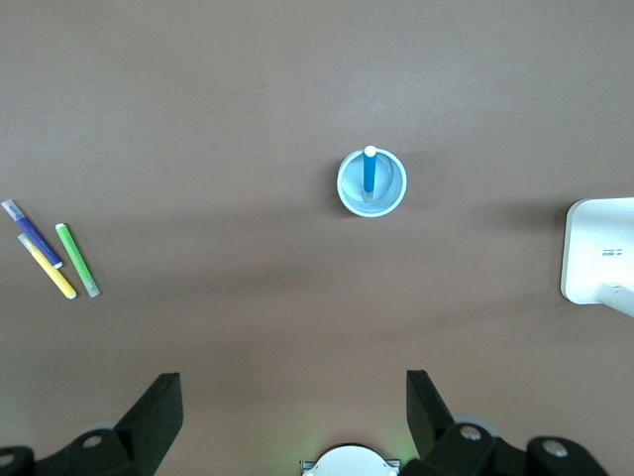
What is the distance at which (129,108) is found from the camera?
1.918ft

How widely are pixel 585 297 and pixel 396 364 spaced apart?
1.051 feet

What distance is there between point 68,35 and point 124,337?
1.610 feet

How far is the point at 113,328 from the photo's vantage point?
672 mm

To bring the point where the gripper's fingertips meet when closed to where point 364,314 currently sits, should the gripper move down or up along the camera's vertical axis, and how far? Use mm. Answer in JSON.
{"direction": "down", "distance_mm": 66}

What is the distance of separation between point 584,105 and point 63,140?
79.3 cm

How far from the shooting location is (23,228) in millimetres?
621

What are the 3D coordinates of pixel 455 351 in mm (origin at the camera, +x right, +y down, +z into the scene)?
(232, 191, 651)

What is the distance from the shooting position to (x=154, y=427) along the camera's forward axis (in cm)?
12.5

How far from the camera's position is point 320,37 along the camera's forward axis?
55.0 cm

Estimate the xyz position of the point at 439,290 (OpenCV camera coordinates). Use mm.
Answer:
(197, 83, 628)

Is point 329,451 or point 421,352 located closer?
point 421,352

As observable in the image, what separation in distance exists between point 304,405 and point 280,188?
38.9 cm

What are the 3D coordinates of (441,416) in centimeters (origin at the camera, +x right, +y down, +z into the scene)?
(3.7, 5.3, 11.5)

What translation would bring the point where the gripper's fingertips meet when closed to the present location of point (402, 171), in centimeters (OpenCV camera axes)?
(11.9, -14.9, 33.3)

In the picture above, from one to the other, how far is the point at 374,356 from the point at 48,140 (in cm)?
63.9

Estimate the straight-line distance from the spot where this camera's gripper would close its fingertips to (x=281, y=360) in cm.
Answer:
53.2

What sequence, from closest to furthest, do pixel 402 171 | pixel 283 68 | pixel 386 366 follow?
pixel 402 171
pixel 283 68
pixel 386 366

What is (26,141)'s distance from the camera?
0.603m

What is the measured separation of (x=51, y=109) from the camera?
590 mm

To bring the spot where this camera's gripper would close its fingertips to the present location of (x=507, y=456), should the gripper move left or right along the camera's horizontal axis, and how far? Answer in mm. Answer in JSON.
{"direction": "right", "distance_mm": 61}

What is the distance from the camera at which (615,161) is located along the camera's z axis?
568mm

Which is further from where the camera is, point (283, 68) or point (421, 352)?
point (421, 352)

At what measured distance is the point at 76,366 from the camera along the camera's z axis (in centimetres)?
69.4

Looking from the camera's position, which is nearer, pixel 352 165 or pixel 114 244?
pixel 352 165

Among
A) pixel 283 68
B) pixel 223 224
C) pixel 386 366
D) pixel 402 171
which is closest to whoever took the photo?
pixel 402 171

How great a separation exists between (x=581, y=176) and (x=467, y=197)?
17.2 cm
